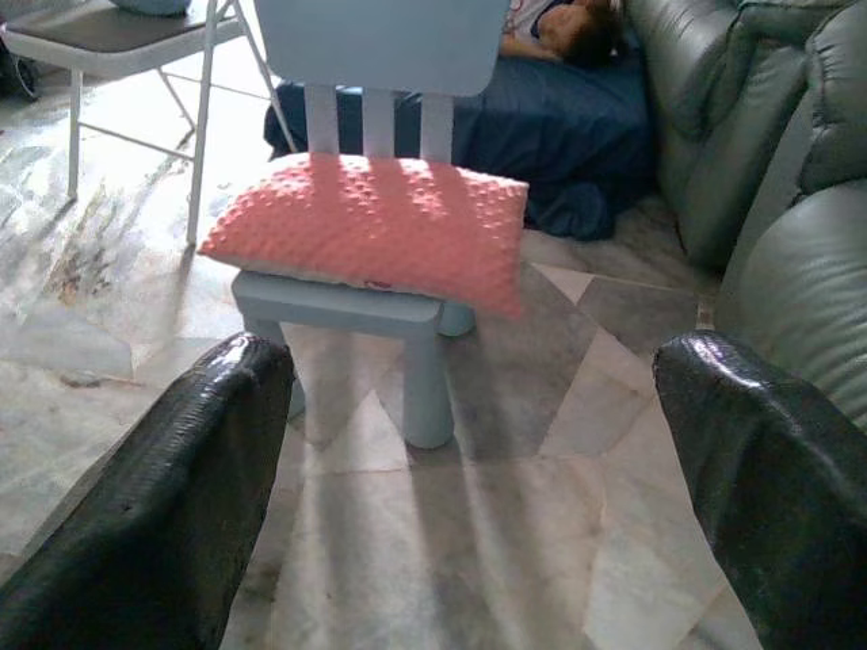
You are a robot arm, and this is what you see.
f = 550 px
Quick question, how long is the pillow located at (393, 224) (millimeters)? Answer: 381
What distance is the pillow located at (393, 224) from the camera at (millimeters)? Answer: 696
